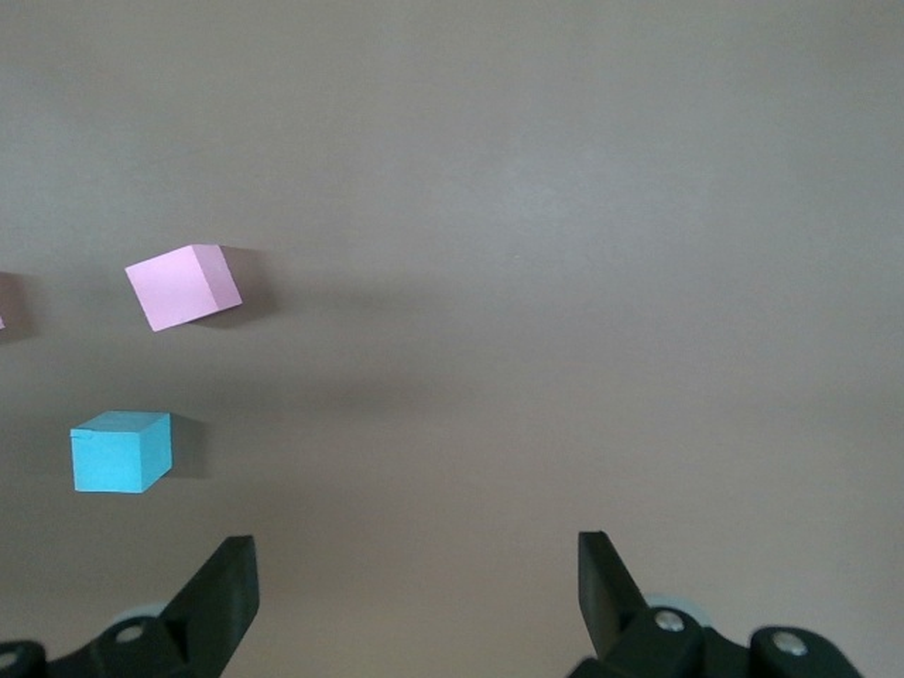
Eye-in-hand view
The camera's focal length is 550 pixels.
To pick up the pink block @ (185, 287), how wide is it across?
Maybe 8.0 cm.

Tell me how far it is between the pink block @ (185, 287) and the light blue block @ (122, 452).
16.4 cm or so.

